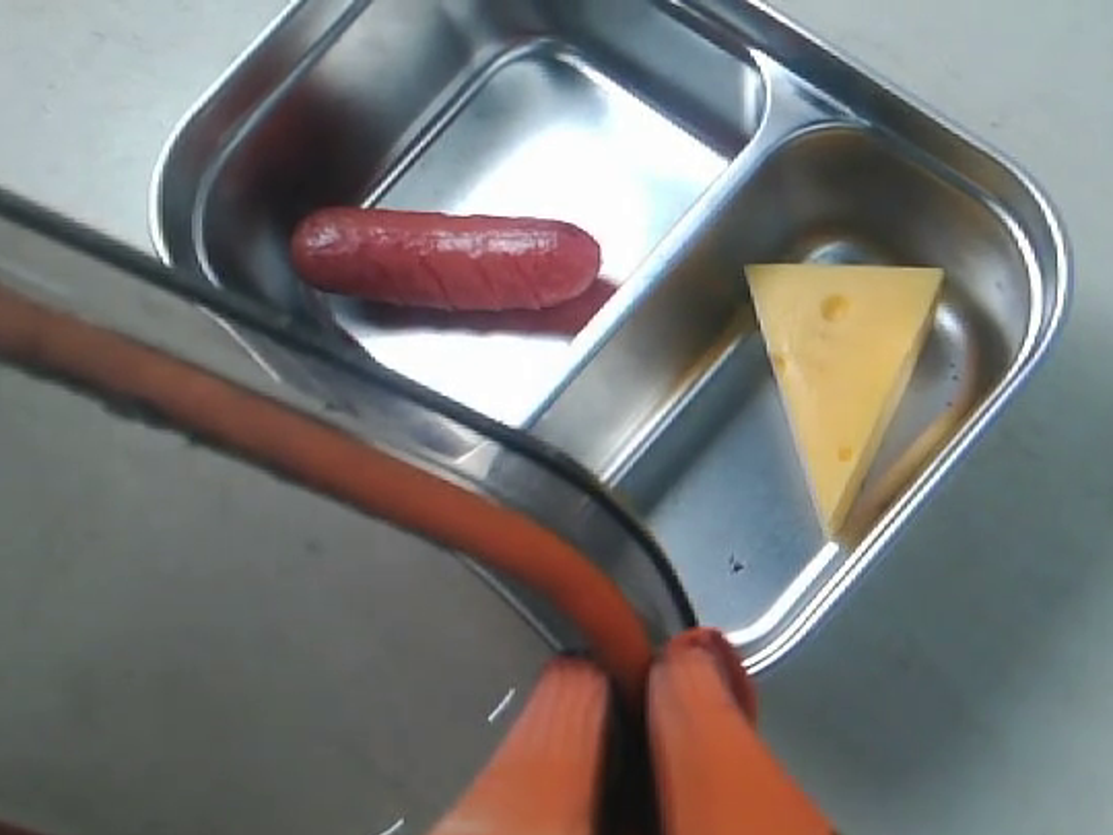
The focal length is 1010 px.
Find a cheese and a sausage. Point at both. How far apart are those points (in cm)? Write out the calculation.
Cheese: at (841, 349), depth ~ 25.9 cm
Sausage: at (444, 258), depth ~ 29.8 cm
Offset in the image plane ~ 11.3 cm
Depth offset = 29.8 - 25.9 = 3.9 cm
Distance = sqrt(offset in the image plane**2 + depth offset**2) = sqrt(11.3**2 + 3.9**2) = 12.0 cm
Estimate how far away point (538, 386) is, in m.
0.26
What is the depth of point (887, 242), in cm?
28.7
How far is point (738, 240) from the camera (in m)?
0.27
